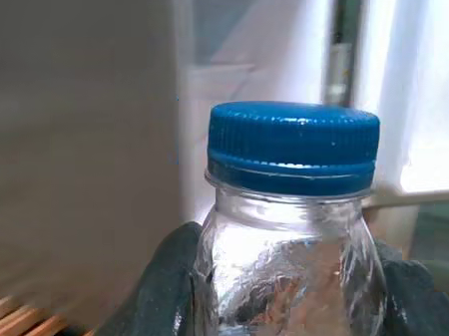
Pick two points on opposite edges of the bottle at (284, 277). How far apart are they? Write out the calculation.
Real size ~ 3.3 cm
Opposite edges: (196, 276), (381, 279)
Size in the image = sqrt((381 - 196)**2 + (279 - 276)**2) = 185 px
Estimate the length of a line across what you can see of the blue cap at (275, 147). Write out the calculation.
Real size ~ 2.9 cm
Opposite edges: (209, 142), (375, 155)
Size in the image = sqrt((375 - 209)**2 + (155 - 142)**2) = 167 px
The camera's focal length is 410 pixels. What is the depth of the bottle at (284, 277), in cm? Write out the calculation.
Depth = focal length * real size / size in the image = 410 * 3.3 / 185 = 7.3 cm
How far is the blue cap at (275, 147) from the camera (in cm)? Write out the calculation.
Depth = focal length * real size / size in the image = 410 * 2.9 / 167 = 7.1 cm
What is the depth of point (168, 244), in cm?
8.2
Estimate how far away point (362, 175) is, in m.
0.070
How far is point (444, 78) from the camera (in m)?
0.556
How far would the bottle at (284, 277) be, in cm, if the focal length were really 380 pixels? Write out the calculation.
Depth = focal length * real size / size in the image = 380 * 3.3 / 185 = 6.8 cm
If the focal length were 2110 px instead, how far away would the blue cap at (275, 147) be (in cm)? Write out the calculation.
Depth = focal length * real size / size in the image = 2110 * 2.9 / 167 = 36.6 cm
